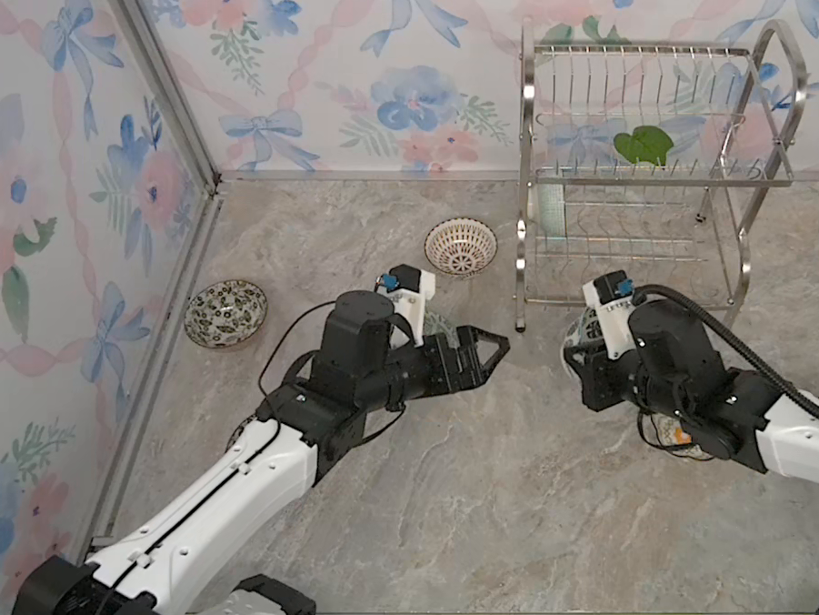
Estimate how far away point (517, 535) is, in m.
0.84
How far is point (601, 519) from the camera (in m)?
0.86
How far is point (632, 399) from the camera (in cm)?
72.7
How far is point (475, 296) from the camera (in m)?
1.07
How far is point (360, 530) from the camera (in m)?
0.85
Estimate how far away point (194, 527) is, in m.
0.47
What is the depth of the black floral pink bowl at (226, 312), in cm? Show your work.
True size ≈ 12.2 cm
Edge pixels: (195, 342), (256, 281)
Size in pixels = sqrt((256 - 195)^2 + (342 - 281)^2) = 86 px
Focal length ≈ 680 px
Distance = focal length * true size / size in pixels = 680 * 12.2 / 86 = 96.5 cm
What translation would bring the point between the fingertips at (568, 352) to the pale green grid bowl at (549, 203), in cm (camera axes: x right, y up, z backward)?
-0.9, 19.8, -18.4
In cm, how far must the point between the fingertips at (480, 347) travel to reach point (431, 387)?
10.5
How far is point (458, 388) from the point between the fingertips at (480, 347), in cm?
10.5
